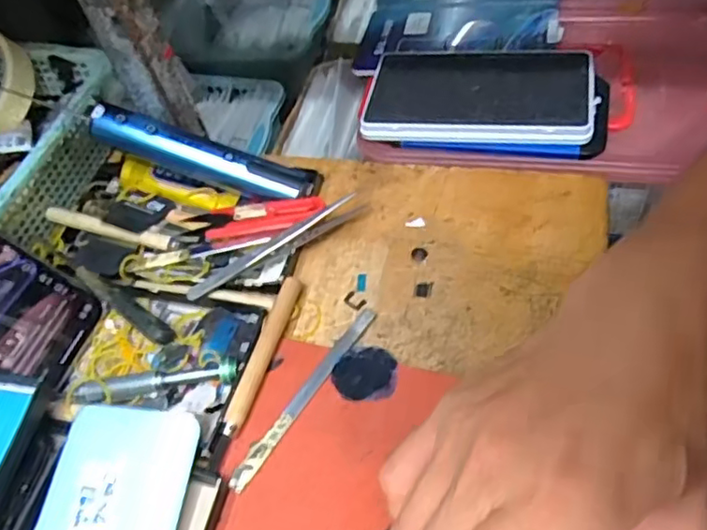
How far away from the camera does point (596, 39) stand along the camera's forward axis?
1.808 feet

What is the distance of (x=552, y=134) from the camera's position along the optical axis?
47.1 cm

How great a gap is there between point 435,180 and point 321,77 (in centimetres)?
28.2

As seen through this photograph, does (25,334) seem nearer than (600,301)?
No

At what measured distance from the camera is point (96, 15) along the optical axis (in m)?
0.383

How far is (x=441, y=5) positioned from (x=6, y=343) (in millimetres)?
484

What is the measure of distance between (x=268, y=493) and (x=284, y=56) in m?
0.552

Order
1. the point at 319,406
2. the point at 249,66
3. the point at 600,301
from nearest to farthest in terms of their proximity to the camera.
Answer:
the point at 600,301 < the point at 319,406 < the point at 249,66

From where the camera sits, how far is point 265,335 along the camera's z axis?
1.239 ft

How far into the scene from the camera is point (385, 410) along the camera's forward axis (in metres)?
0.344

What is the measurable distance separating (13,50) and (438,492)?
0.471 meters

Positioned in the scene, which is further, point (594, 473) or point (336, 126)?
point (336, 126)

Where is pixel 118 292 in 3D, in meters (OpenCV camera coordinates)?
(-0.152, 0.018, 0.405)

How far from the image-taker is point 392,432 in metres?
0.332

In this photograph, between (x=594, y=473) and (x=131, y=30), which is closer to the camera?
(x=594, y=473)

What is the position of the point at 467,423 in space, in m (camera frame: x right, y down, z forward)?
(0.040, 0.055, 0.215)

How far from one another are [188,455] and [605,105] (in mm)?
396

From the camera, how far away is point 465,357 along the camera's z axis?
0.364 metres

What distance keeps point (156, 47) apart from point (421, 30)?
27.7 centimetres

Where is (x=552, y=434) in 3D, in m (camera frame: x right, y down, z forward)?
(0.062, 0.053, 0.194)

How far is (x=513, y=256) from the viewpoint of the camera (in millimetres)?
402

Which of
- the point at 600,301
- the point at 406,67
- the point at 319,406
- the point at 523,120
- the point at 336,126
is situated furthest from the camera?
the point at 336,126

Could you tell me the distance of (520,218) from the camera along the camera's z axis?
418 mm
